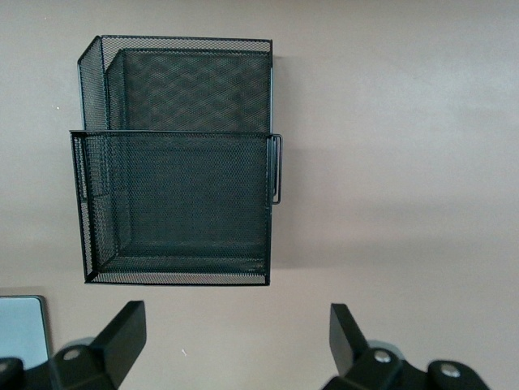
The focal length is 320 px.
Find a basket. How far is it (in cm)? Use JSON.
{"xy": [177, 150], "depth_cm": 52.7}
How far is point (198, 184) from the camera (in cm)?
53.8
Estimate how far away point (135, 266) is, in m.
0.46
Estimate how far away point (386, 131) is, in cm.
53.5
